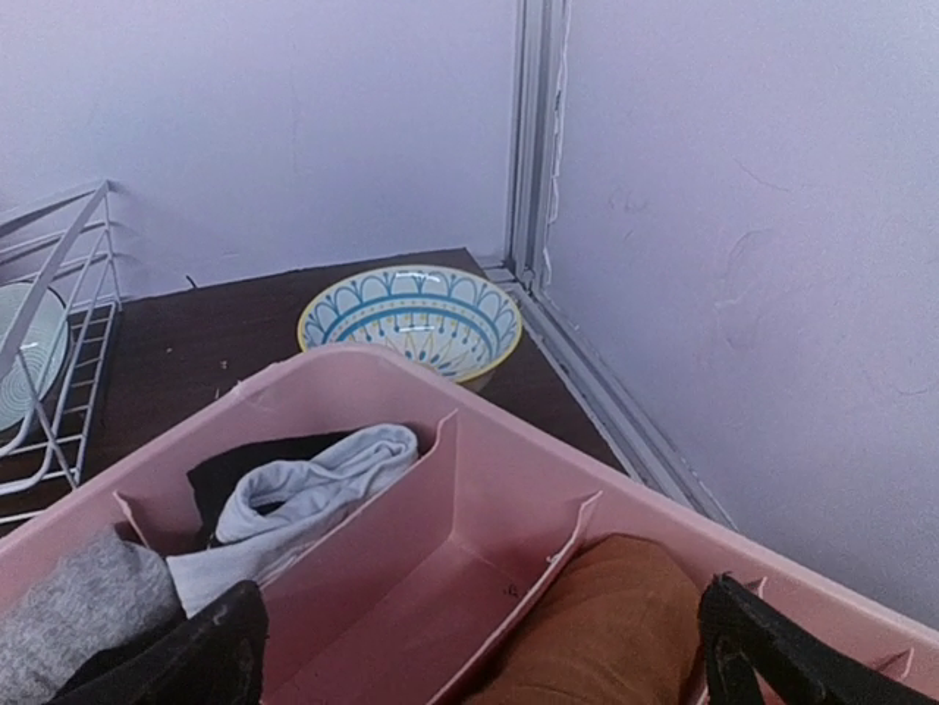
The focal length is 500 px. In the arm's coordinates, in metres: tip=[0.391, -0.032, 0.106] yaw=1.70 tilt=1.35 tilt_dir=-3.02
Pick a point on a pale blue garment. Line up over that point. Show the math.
Pale blue garment: pixel (320, 491)
Going straight down, the gripper lands at: (481, 665)
Gap right in the picture ≈ -0.051 m
Gap up in the picture ≈ 0.055 m
Picture right, in the arm's axes = (cos(yaw), sin(yaw)) = (cos(1.70), sin(1.70)) = (-0.129, 0.992)
Picture up, in the arm's axes = (-sin(yaw), cos(yaw)) = (-0.992, -0.129)
Move = gap right × picture right + gap up × picture up = -0.051 × (-0.129, 0.992) + 0.055 × (-0.992, -0.129) = (-0.048, -0.058) m
Target = tip + move = (0.391, -0.032) + (-0.048, -0.058) = (0.343, -0.090) m
Length of the move = √((-0.048)² + (-0.058)²) = 0.075 m
Already lined up (within 0.02 m)? 0.075 ≥ 0.02, so no
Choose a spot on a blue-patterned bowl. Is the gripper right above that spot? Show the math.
Blue-patterned bowl: pixel (448, 319)
Going straight down, the gripper lands at: (481, 665)
Gap right in the picture ≈ -0.018 m
Gap up in the picture ≈ 0.227 m
Picture right, in the arm's axes = (cos(yaw), sin(yaw)) = (cos(1.70), sin(1.70)) = (-0.129, 0.992)
Picture up, in the arm's axes = (-sin(yaw), cos(yaw)) = (-0.992, -0.129)
Move = gap right × picture right + gap up × picture up = -0.018 × (-0.129, 0.992) + 0.227 × (-0.992, -0.129) = (-0.223, -0.047) m
Target = tip + move = (0.391, -0.032) + (-0.223, -0.047) = (0.168, -0.079) m
Length of the move = √((-0.223)² + (-0.047)²) = 0.228 m
Lined up (within 0.02 m)? 0.228 ≥ 0.02, so no
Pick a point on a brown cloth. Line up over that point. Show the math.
Brown cloth: pixel (611, 632)
Going straight down, the gripper lands at: (481, 665)
Gap right in the picture ≈ 0.033 m
Gap up in the picture ≈ 0.005 m
Picture right, in the arm's axes = (cos(yaw), sin(yaw)) = (cos(1.70), sin(1.70)) = (-0.129, 0.992)
Picture up, in the arm's axes = (-sin(yaw), cos(yaw)) = (-0.992, -0.129)
Move = gap right × picture right + gap up × picture up = 0.033 × (-0.129, 0.992) + 0.005 × (-0.992, -0.129) = (-0.009, 0.032) m
Target = tip + move = (0.391, -0.032) + (-0.009, 0.032) = (0.382, 0.000) m
Length of the move = √((-0.009)² + 0.032²) = 0.033 m
Already lined up (within 0.02 m)? 0.033 ≥ 0.02, so no
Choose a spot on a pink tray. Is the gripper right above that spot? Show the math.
Pink tray: pixel (432, 572)
Going straight down, the gripper lands at: (481, 665)
Gap right in the picture ≈ -0.020 m
Gap up in the picture ≈ 0.064 m
Picture right, in the arm's axes = (cos(yaw), sin(yaw)) = (cos(1.70), sin(1.70)) = (-0.129, 0.992)
Picture up, in the arm's axes = (-sin(yaw), cos(yaw)) = (-0.992, -0.129)
Move = gap right × picture right + gap up × picture up = -0.020 × (-0.129, 0.992) + 0.064 × (-0.992, -0.129) = (-0.061, -0.028) m
Target = tip + move = (0.391, -0.032) + (-0.061, -0.028) = (0.330, -0.060) m
Length of the move = √((-0.061)² + (-0.028)²) = 0.067 m
Lined up (within 0.02 m)? 0.067 ≥ 0.02, so no
